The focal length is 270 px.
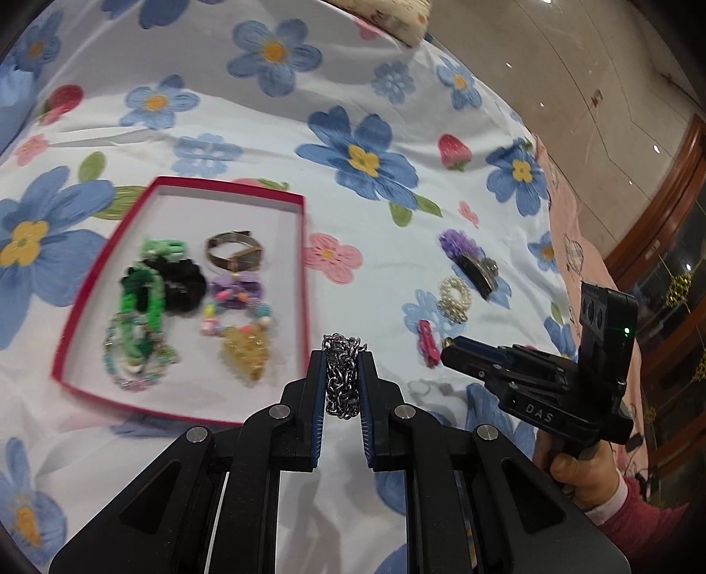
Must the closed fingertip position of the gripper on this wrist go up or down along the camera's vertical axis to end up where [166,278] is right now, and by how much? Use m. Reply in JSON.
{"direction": "up", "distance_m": 0.046}

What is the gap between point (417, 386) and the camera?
25.8 cm

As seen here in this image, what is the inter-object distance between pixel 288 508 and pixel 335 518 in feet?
0.114

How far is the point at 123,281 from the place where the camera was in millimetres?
181

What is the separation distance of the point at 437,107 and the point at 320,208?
0.459 m

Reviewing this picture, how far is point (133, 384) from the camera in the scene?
0.157 m

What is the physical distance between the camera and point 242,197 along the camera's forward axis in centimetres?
33.3

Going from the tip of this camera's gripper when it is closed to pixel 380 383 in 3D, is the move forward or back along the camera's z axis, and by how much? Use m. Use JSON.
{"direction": "back", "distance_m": 0.034}

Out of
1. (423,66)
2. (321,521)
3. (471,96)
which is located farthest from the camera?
(471,96)

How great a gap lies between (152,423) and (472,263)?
48.8cm

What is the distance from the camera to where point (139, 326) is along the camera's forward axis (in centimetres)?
17.5

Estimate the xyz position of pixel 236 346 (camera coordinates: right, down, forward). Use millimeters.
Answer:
(-79, 42, 193)

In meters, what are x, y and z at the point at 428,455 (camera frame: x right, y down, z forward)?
(0.023, 0.043, 0.059)

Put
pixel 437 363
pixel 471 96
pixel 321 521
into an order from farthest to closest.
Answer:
pixel 471 96
pixel 437 363
pixel 321 521

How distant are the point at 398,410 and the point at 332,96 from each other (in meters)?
0.566

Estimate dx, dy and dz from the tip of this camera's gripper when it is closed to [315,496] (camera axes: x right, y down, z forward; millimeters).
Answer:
(-16, 98, 9)

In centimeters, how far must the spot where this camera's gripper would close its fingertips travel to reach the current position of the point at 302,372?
10.3

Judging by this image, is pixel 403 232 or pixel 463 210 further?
pixel 463 210

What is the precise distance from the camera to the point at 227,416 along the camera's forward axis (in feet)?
0.580

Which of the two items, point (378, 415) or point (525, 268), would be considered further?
point (525, 268)

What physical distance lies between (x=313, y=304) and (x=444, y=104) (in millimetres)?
619

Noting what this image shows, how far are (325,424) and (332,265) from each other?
18.7cm

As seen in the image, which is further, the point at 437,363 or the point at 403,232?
the point at 403,232

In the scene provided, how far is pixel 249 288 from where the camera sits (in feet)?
0.821

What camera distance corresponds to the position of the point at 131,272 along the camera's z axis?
0.192m

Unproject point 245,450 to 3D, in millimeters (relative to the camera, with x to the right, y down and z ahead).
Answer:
(-26, 43, 61)

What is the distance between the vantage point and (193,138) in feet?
1.115
